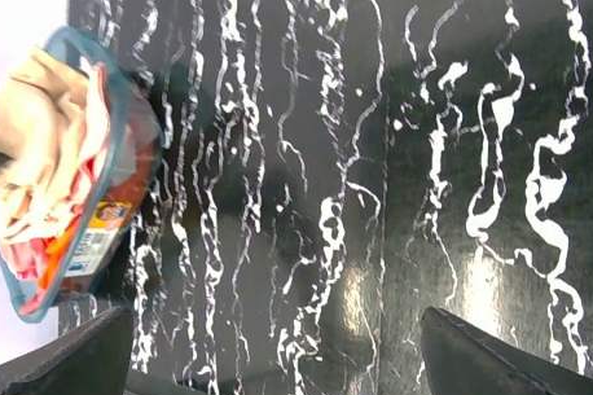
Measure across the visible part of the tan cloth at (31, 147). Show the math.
Real span ≈ 22.9 cm
Opposite edges: (26, 239), (38, 47)
Span in the image = √((38 - 26)² + (239 - 47)²) = 192 px
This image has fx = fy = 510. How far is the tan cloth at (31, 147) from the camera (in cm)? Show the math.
Distance = focal length · real span / span in the image = 510 · 22.9 / 192 = 60.8 cm
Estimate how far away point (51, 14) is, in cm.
82.7
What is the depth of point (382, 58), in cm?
40.0
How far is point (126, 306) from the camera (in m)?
0.662
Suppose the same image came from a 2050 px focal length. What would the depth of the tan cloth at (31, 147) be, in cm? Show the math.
Distance = focal length · real span / span in the image = 2050 · 22.9 / 192 = 244.5 cm
